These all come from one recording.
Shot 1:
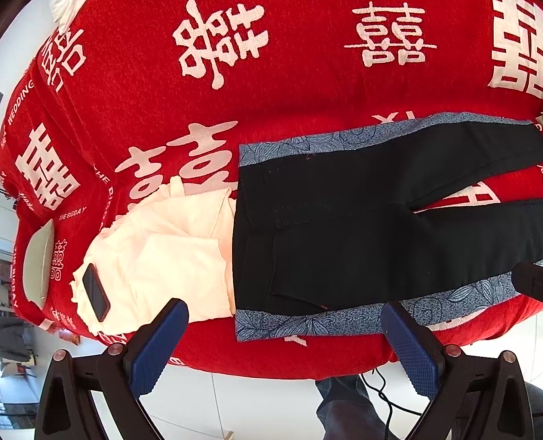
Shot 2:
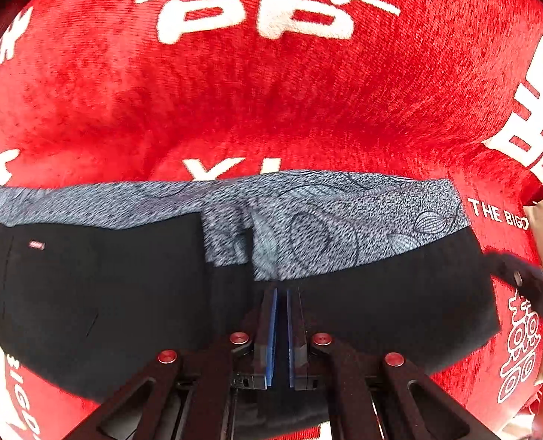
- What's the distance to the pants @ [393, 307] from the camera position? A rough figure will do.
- around 0.13 m
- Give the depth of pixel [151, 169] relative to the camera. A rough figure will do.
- around 0.25 m
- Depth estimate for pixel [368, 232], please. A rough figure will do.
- around 0.16 m
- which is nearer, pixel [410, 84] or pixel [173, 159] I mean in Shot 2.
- pixel [410, 84]
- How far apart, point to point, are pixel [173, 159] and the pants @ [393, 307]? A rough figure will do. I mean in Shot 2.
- around 0.27 m
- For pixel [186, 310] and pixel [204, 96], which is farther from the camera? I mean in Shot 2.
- pixel [204, 96]
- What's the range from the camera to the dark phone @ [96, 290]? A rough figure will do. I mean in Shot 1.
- around 0.46 m
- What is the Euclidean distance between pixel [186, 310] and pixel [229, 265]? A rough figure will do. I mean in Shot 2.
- around 0.05 m
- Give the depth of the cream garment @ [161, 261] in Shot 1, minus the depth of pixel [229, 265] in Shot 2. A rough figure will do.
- 0.23 m
